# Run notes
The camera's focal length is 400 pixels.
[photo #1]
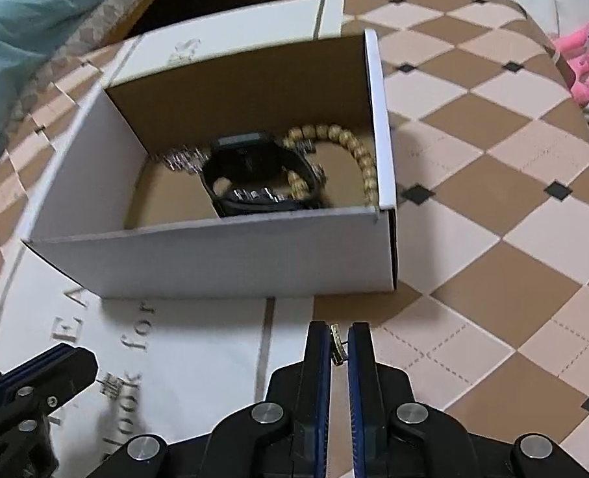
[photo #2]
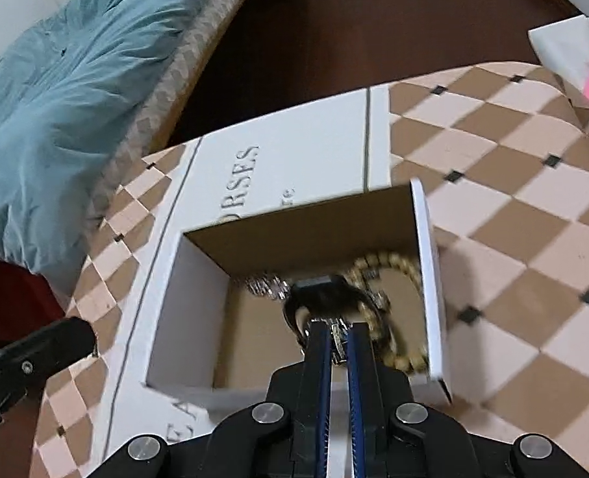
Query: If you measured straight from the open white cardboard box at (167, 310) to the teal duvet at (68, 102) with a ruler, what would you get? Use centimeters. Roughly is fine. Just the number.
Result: 48
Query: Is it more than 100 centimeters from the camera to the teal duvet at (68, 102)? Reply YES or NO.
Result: NO
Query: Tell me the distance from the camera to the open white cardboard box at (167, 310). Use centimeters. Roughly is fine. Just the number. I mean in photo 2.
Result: 27
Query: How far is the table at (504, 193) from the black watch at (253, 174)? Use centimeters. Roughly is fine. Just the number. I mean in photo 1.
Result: 14
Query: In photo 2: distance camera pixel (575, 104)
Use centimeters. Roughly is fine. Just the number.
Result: 34
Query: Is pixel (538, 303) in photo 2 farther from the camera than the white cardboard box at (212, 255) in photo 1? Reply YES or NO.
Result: YES
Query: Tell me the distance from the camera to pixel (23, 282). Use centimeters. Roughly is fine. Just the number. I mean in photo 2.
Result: 55
